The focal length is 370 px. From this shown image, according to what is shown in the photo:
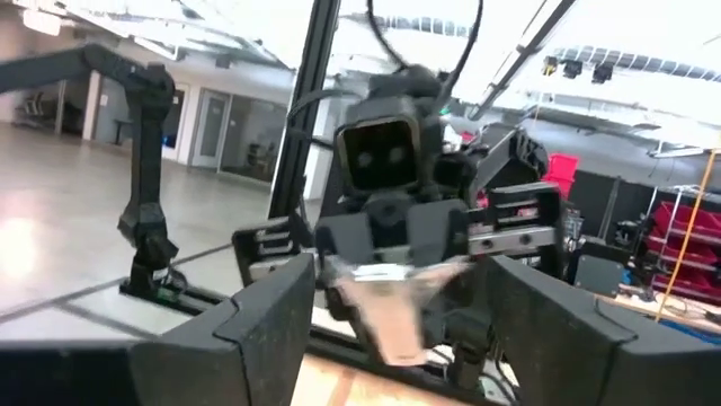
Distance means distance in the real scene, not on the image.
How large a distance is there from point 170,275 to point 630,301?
2.142 metres

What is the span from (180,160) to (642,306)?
5396 mm

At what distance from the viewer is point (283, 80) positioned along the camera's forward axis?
4.906 metres

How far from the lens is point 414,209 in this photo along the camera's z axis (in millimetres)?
176

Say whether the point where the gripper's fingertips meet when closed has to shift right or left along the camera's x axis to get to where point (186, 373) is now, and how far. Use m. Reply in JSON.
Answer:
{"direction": "left", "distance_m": 0.031}

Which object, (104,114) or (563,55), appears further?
(104,114)

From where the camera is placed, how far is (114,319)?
1965mm

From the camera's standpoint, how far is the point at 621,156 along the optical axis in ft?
14.247

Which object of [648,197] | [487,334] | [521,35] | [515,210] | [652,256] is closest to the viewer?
[515,210]

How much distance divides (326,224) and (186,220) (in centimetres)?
394.8

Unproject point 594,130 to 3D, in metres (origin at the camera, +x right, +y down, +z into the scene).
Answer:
(2.810, -0.901, 4.333)

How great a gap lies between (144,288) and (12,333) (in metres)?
1.678

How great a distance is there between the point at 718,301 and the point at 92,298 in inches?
207.73

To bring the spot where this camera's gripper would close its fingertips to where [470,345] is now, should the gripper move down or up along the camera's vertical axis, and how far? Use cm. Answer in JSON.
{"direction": "down", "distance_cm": 20.0}

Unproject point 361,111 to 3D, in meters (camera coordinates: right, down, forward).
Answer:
(0.000, -0.051, 0.197)

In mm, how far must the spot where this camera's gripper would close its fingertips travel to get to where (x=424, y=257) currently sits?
44

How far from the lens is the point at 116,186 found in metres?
4.745

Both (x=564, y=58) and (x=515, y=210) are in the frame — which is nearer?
(x=515, y=210)

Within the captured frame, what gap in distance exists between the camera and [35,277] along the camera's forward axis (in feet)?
7.180

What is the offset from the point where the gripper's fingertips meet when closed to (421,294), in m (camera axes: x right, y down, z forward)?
(0.010, 0.012, 0.013)

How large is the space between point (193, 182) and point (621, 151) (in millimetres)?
5505

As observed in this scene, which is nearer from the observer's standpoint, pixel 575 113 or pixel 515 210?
pixel 515 210

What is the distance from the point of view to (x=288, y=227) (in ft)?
0.681

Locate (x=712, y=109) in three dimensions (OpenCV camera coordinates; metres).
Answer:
(3.756, -1.016, 3.842)

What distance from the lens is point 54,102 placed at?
190.74 inches

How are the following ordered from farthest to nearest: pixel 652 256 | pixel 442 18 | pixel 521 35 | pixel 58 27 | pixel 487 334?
1. pixel 58 27
2. pixel 442 18
3. pixel 521 35
4. pixel 652 256
5. pixel 487 334

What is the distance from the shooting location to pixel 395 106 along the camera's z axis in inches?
7.73
